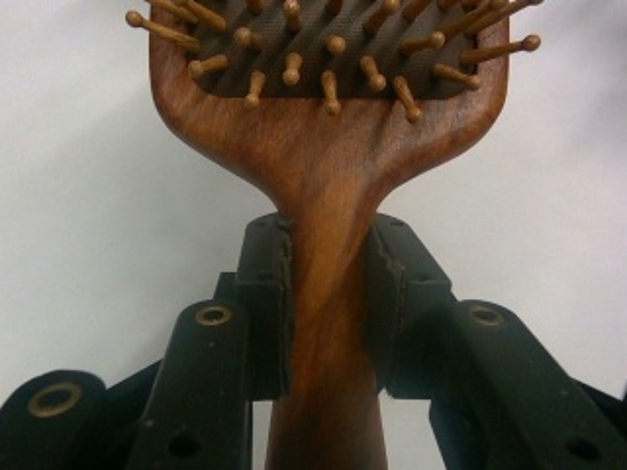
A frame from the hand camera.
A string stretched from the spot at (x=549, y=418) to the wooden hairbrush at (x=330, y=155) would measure 5.8 cm.
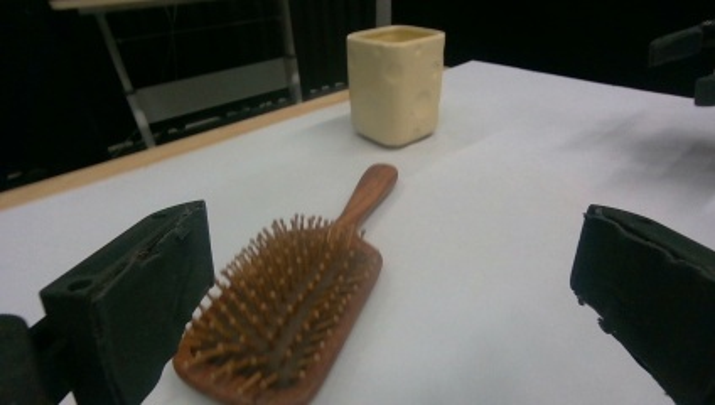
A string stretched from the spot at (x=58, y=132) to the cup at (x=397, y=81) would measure 147.5 cm.
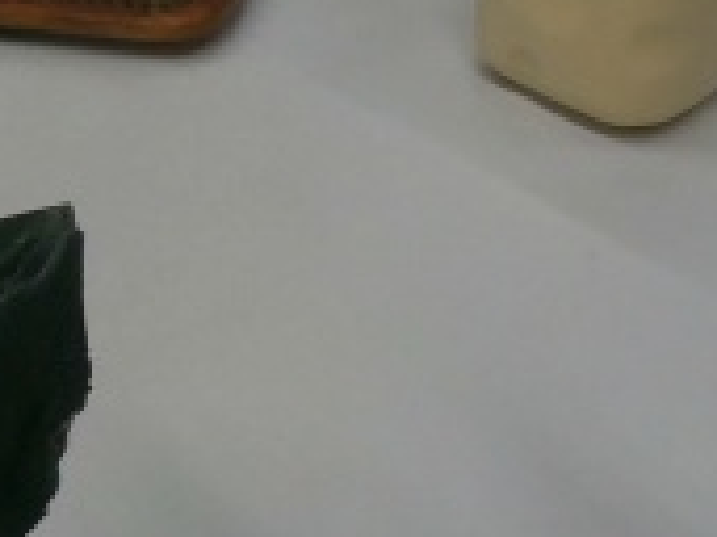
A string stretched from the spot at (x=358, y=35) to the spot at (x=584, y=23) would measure 10.3 cm.
